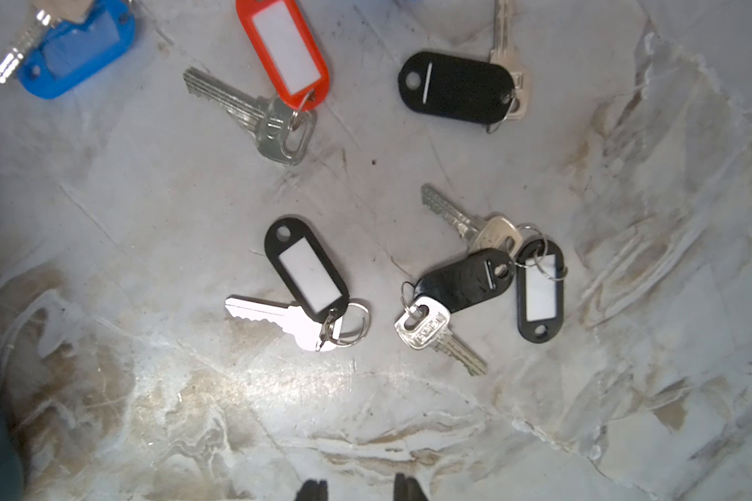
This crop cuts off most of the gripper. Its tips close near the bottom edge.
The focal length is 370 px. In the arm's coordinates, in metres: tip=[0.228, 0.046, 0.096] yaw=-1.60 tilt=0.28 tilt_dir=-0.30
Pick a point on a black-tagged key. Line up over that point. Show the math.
Black-tagged key: at (307, 271)
Spot straight below the gripper: (351, 363)
Error right in the image ≈ -0.019 m
Error up in the image ≈ 0.043 m
Image right, in the arm's axes = (cos(yaw), sin(yaw)) = (cos(-1.60), sin(-1.60)) = (-0.029, -1.000)
Image up, in the arm's axes = (-sin(yaw), cos(yaw)) = (1.000, -0.029)
Move = error right × image right + error up × image up = -0.019 × (-0.029, -1.000) + 0.043 × (1.000, -0.029) = (0.044, 0.018) m
Goal = tip + move = (0.228, 0.046) + (0.044, 0.018) = (0.272, 0.064) m
Distance to move = √(0.044² + 0.018²) = 0.048 m
Already lined up (within 0.02 m)? 0.048 ≥ 0.02, so no
